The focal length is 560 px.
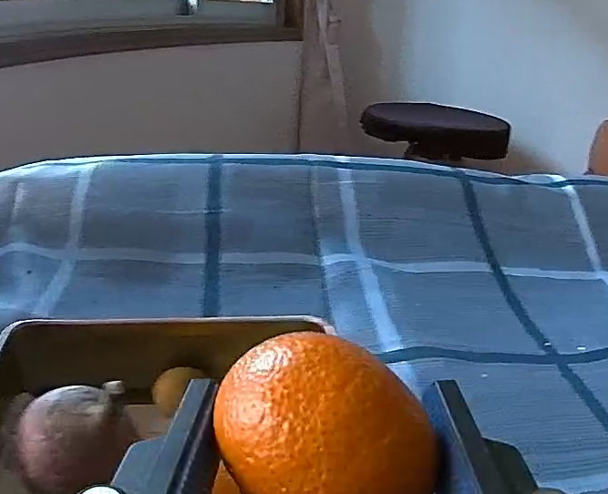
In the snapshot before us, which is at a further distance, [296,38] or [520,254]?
[296,38]

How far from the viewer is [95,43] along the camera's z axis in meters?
1.343

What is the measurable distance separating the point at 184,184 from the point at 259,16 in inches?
76.87

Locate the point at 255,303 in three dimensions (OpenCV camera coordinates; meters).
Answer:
(-0.031, 0.036, 0.354)

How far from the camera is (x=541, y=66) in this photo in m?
2.290

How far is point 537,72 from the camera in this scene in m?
2.310

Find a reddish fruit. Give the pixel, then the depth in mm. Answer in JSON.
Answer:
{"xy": [67, 437], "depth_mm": 173}

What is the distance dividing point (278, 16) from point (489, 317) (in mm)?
2218

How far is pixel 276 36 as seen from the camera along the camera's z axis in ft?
7.247

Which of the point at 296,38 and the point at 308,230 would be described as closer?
the point at 308,230

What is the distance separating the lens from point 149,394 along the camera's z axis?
25.8cm

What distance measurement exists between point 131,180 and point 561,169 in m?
2.409

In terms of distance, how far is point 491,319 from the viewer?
0.347m

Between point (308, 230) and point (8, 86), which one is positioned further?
point (8, 86)

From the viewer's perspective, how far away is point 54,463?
16.9 centimetres

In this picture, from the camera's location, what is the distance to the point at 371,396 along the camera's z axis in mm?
95

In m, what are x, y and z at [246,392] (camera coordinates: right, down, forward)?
(-0.010, 0.026, 0.097)

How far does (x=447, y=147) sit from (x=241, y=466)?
214.4 cm
